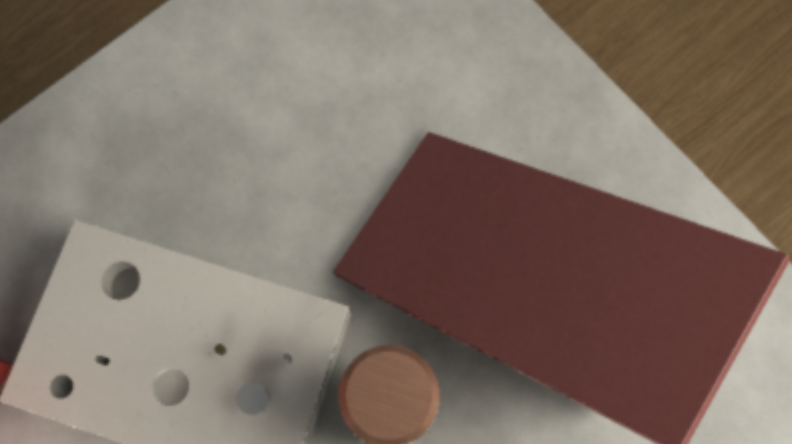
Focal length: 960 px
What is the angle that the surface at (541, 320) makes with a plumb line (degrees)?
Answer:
57°
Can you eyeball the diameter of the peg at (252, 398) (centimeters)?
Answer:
2 centimeters
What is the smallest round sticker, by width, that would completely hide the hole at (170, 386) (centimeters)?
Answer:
2 centimeters
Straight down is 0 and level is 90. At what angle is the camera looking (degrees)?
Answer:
14°
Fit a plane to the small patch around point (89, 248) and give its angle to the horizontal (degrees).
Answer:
0°
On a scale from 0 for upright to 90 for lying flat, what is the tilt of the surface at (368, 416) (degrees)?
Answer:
89°
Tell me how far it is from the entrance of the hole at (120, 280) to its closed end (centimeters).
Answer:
2 centimeters
